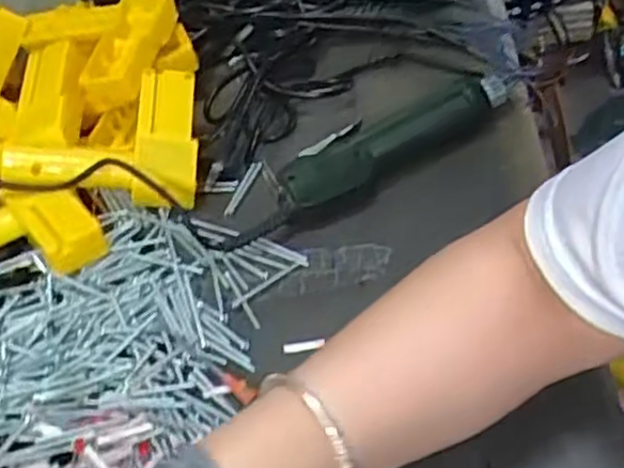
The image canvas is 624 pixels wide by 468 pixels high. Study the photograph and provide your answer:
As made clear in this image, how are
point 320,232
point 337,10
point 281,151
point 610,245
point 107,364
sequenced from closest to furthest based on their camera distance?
point 610,245 < point 107,364 < point 320,232 < point 281,151 < point 337,10

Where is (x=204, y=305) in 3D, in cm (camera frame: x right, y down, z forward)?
(-7.5, 4.9, 52.8)

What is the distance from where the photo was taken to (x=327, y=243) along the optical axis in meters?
0.566

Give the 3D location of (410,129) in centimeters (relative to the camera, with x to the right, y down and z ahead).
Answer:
(7.7, -8.1, 58.6)

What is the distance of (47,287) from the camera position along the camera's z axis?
1.780 feet

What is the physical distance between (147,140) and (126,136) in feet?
0.384

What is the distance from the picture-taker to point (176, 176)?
1.974 feet

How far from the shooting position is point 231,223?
58.7 cm

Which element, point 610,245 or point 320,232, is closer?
point 610,245

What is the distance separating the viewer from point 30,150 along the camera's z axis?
590 mm

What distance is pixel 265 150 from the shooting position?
655 millimetres

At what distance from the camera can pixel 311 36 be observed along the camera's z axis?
72.7 cm

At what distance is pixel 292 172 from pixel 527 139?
21.8cm

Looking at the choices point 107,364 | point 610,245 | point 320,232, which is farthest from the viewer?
point 320,232

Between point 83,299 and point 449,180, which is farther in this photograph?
point 449,180

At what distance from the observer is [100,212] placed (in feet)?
2.055

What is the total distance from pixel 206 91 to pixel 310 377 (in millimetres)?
450

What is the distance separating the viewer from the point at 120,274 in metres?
0.550

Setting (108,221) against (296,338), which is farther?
(108,221)

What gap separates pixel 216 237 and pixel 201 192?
57mm

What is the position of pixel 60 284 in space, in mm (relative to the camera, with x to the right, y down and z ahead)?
(-179, 36, 544)

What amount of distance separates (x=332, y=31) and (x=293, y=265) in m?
0.293
